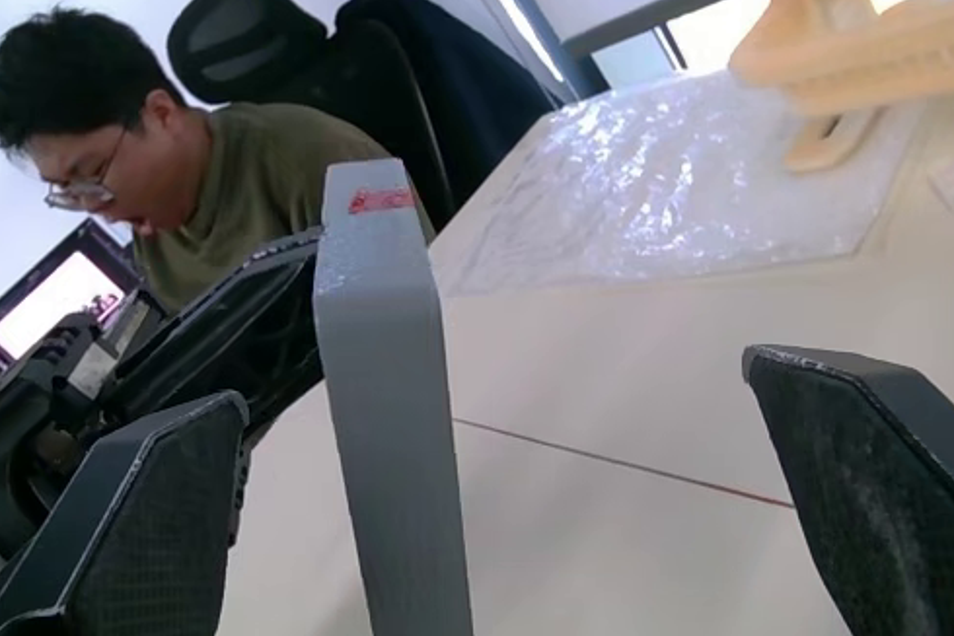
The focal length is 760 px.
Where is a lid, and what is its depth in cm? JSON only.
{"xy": [390, 475], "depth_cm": 10.0}
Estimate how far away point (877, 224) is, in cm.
38.9
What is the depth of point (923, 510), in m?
0.066
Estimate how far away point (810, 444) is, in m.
0.088
